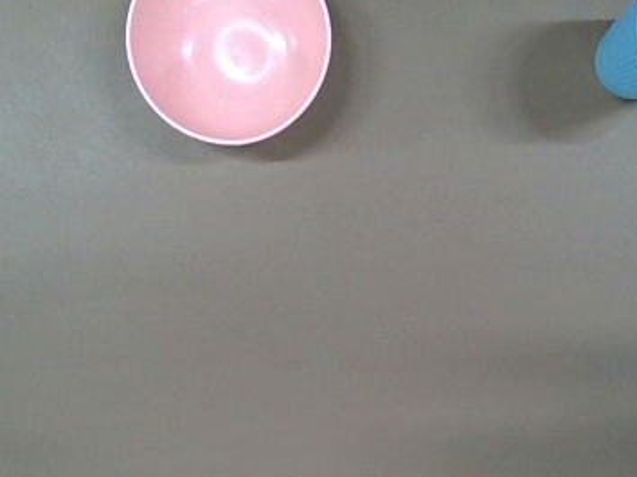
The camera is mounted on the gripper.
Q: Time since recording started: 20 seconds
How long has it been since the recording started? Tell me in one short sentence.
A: It has been 20 seconds since the recording started.
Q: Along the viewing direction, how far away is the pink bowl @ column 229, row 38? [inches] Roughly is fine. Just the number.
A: 20
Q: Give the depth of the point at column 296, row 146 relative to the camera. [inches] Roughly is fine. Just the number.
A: 21
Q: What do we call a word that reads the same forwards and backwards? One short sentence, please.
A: A word that reads the same both ways is called a palindrome.
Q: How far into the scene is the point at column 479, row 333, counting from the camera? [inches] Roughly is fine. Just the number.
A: 21
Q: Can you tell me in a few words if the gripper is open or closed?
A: Can't tell, gripper not visible
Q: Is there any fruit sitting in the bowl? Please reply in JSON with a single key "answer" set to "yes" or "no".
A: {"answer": "no"}
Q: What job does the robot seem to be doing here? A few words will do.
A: Unclear, perhaps tabletop pick-and-place
